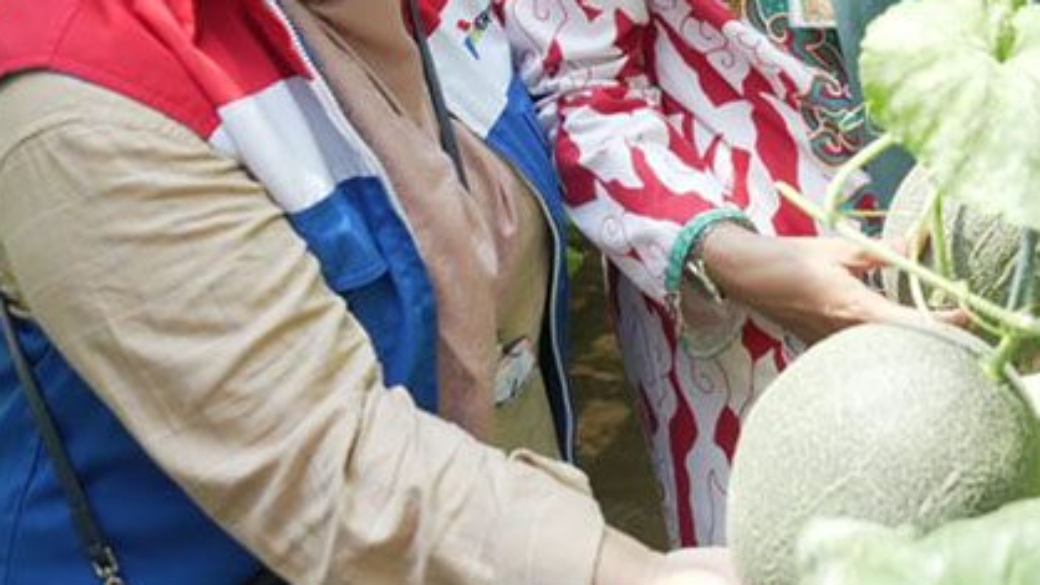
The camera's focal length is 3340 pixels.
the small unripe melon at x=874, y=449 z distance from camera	1.62 metres
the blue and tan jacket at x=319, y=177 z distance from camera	2.11 metres
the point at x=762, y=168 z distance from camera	2.48 metres
